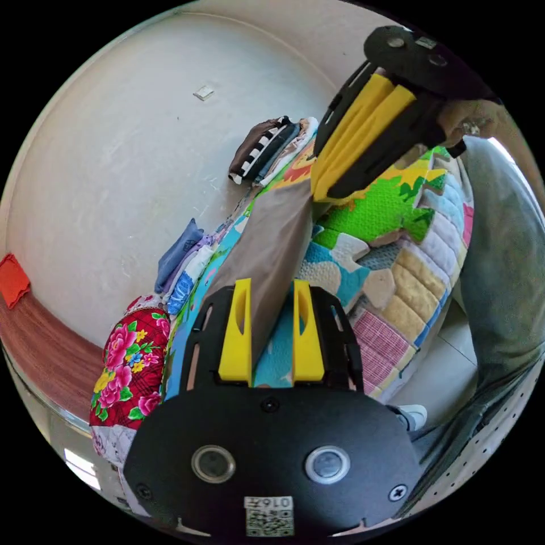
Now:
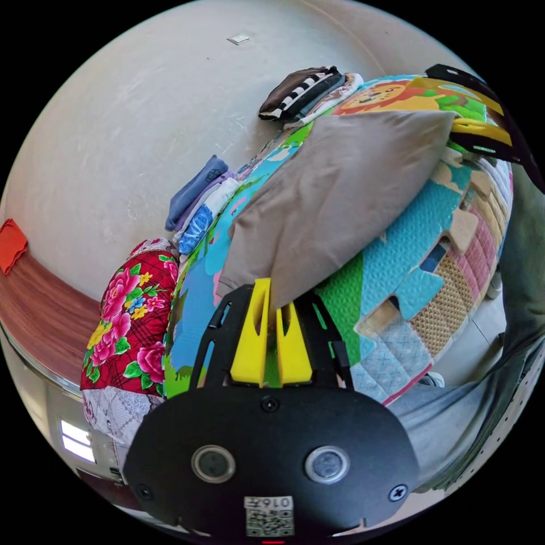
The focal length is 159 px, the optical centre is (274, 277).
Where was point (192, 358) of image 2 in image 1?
hidden
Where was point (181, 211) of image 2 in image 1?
[166, 276]
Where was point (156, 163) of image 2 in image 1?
[142, 227]
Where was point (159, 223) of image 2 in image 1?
[151, 282]
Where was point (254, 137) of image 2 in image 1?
[227, 196]
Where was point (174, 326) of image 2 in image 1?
[166, 380]
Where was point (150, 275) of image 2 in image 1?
[145, 332]
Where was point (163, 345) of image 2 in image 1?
[159, 394]
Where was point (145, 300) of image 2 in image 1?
[142, 355]
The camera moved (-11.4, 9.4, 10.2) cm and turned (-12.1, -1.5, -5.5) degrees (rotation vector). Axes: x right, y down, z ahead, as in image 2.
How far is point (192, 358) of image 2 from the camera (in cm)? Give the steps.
In image 1: hidden, so can't triangulate
Estimated depth ≈ 29.4 cm
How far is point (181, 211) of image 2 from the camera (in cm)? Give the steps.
In image 1: (166, 276)
Lens distortion: too large to triangulate
Estimated depth ≈ 63.7 cm
